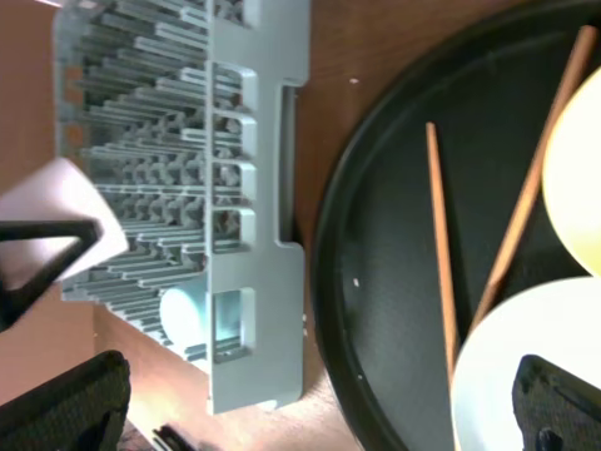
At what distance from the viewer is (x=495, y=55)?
0.255 metres

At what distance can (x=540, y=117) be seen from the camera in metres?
0.238

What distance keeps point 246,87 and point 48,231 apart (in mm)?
192

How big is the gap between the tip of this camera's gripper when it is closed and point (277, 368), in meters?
0.316

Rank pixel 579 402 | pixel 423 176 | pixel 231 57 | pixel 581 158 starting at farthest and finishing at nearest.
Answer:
1. pixel 231 57
2. pixel 423 176
3. pixel 581 158
4. pixel 579 402

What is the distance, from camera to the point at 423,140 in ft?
0.979

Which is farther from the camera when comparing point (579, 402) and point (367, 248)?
point (367, 248)

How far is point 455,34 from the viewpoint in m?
0.260

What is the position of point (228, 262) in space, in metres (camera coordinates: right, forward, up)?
(-0.061, 0.350, -0.032)

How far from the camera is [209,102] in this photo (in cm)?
32.9

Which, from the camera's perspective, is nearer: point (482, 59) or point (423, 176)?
point (482, 59)

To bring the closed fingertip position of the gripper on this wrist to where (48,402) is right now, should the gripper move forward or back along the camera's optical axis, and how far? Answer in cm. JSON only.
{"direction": "back", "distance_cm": 2.4}

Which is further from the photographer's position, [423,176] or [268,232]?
[268,232]

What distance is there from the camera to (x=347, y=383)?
0.354m

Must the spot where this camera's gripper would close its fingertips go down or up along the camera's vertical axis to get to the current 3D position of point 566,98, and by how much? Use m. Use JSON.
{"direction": "up", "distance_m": 0.108}

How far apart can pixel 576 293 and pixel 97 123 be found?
27.84 inches

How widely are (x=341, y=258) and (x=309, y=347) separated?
0.104 meters

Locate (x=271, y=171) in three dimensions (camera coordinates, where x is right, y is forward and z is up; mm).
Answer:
(-26, 370, 49)

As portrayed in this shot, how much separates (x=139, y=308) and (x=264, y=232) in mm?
354

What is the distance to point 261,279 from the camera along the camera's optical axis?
1.224 feet

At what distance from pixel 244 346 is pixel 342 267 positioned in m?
0.116

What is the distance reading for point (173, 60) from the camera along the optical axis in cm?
52.2

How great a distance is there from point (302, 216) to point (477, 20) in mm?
220

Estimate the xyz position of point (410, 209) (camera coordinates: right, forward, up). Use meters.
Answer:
(0.085, 0.310, 0.012)

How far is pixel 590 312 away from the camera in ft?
0.721

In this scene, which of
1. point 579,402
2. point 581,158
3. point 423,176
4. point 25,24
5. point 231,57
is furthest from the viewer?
point 25,24

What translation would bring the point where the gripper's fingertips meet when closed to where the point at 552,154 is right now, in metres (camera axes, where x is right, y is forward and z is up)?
(0.120, 0.099, 0.069)
